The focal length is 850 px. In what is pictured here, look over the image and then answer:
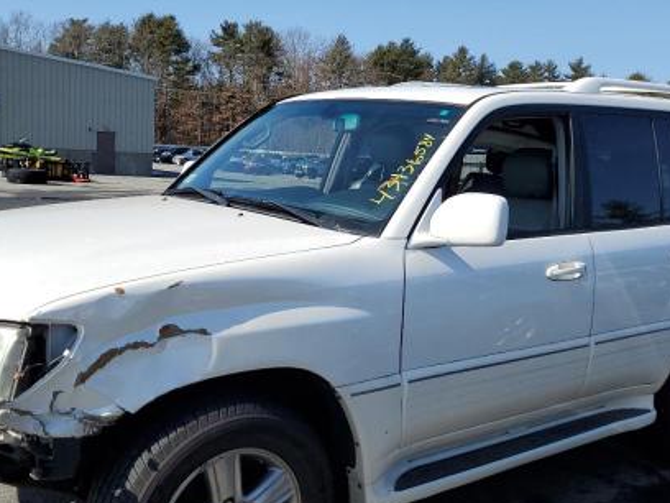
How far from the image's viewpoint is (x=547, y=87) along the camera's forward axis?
445cm

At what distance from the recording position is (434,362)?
331 centimetres

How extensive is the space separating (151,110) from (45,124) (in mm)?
5876

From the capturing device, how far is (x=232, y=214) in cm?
355

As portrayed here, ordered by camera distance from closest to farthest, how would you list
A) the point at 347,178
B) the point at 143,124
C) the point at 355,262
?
the point at 355,262, the point at 347,178, the point at 143,124

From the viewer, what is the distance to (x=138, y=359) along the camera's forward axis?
8.47 ft

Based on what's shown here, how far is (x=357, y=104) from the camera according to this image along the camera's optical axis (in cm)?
412

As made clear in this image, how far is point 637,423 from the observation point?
4.36m

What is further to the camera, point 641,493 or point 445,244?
point 641,493

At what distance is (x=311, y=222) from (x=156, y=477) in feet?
3.95

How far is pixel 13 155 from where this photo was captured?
108 ft

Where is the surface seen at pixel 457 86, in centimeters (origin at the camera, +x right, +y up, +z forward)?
(61, 82, 428)

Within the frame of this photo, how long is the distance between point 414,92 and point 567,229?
95 cm

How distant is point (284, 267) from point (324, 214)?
0.57 meters

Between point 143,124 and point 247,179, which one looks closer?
point 247,179

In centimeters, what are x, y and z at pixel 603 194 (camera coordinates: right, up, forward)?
(131, 27, 420)

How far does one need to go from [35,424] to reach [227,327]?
2.17 ft

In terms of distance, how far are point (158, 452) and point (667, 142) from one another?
330cm

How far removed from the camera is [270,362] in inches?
111

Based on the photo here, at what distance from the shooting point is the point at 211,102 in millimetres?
75687

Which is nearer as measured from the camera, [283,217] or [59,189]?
[283,217]

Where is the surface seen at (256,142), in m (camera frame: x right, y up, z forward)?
(-0.40, 0.55, 4.34)

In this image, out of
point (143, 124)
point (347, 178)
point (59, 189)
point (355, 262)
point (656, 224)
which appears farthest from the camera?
point (143, 124)
